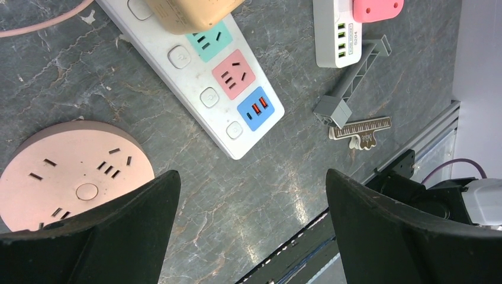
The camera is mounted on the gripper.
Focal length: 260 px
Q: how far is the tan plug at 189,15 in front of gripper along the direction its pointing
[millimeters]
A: ~65 mm
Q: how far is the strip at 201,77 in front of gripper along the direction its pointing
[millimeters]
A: ~100 mm
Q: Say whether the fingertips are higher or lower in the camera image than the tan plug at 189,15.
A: lower
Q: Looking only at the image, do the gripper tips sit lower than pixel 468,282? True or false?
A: false
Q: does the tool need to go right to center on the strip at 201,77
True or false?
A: false
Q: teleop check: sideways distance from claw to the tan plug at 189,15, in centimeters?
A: left by 3.4 cm
